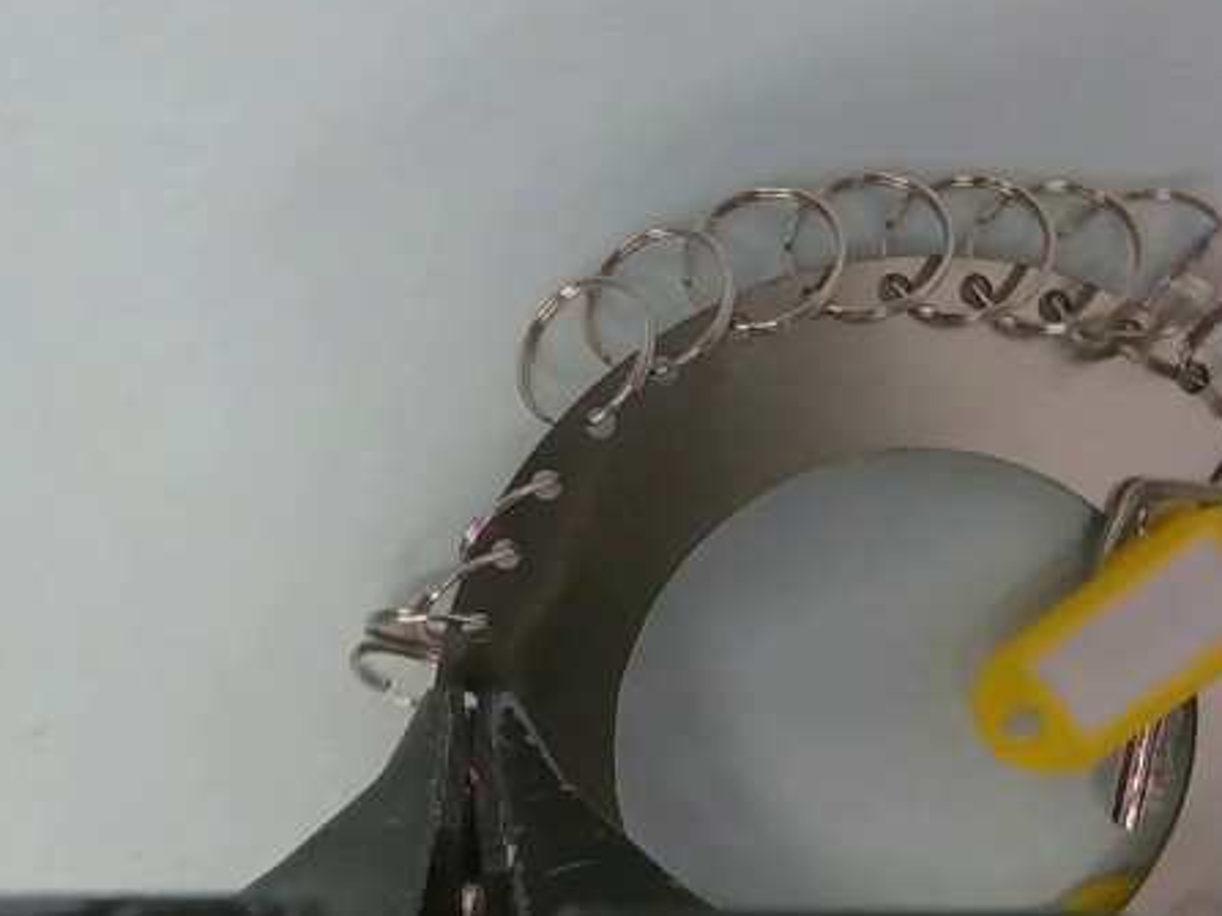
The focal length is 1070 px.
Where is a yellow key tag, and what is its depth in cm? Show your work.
Location: (1196, 594)
Edge pixels: (1094, 576), (1184, 700)
Size in the image = √((1184 - 1094)² + (700 - 576)²) = 153 px
Physical size ≈ 2.2 cm
Distance = focal length · physical size / size in the image = 1070 · 2.2 / 153 = 15.4 cm
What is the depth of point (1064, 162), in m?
0.153
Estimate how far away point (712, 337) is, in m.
0.160
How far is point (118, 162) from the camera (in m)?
0.166
